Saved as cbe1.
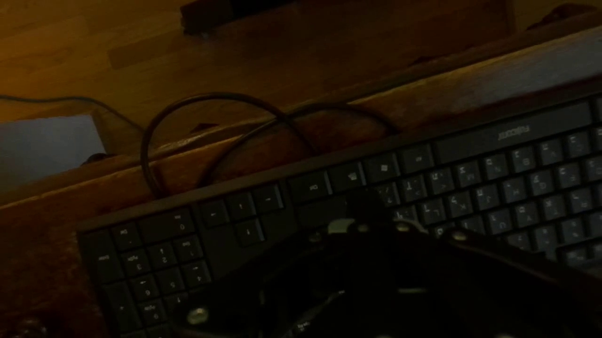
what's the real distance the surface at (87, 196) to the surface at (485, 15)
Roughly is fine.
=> 127 centimeters
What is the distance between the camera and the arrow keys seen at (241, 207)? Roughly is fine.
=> 24 centimeters
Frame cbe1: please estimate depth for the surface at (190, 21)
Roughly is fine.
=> 106 centimeters
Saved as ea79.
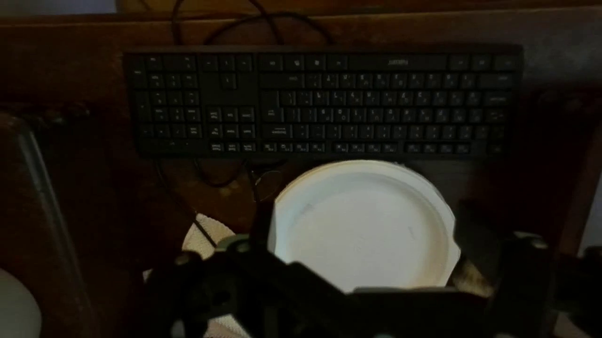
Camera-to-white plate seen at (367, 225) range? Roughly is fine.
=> 44 centimeters
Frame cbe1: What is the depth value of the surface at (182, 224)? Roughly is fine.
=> 24 centimeters
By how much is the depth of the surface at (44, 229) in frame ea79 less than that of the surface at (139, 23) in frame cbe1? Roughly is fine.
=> 76 centimeters
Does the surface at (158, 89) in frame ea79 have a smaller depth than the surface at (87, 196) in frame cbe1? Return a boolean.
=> False
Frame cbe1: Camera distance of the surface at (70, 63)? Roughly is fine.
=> 113 centimeters
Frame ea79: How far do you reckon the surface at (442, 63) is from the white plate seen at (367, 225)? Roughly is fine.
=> 21 centimeters
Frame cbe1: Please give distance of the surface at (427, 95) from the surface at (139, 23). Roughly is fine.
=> 113 centimeters
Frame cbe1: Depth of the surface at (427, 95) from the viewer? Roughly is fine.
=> 25 centimeters
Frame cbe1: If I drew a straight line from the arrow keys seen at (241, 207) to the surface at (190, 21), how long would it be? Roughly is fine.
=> 100 centimeters
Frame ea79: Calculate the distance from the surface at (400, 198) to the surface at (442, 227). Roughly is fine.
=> 6 centimeters
